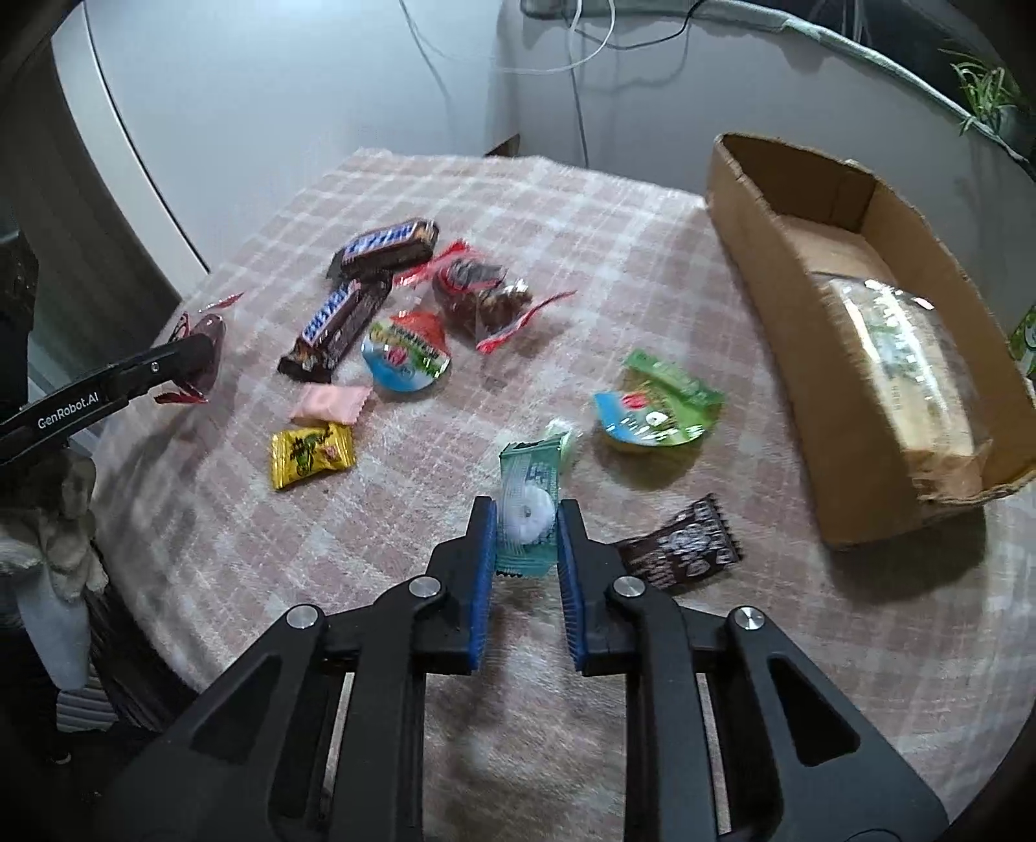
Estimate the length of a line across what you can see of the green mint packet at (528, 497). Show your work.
Actual size ≈ 4.2 cm
Edge pixels: (525, 576), (531, 443)
Size in the image = √((531 − 525)² + (576 − 443)²) = 133 px
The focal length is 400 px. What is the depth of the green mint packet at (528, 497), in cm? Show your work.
Depth = focal length × actual size ÷ size in the image = 400 × 4.2 ÷ 133 = 12.6 cm
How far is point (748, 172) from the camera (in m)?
0.216
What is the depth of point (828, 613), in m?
0.107
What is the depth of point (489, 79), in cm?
51.0
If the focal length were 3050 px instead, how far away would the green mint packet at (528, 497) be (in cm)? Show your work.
Depth = focal length × actual size ÷ size in the image = 3050 × 4.2 ÷ 133 = 96.3 cm
